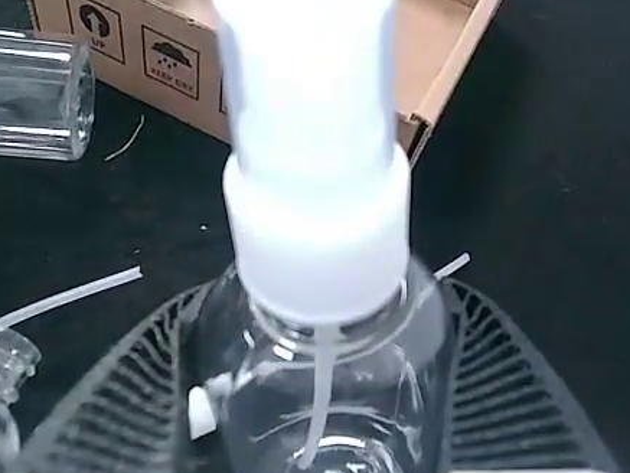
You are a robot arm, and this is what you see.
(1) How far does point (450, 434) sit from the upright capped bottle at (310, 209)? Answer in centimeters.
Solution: 3.6 cm
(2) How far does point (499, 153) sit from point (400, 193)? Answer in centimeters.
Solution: 18.6 cm
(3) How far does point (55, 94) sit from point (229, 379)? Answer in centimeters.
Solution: 14.6 cm
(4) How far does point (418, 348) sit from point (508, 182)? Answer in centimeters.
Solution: 16.7 cm
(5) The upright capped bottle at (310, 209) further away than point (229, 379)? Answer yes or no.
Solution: no
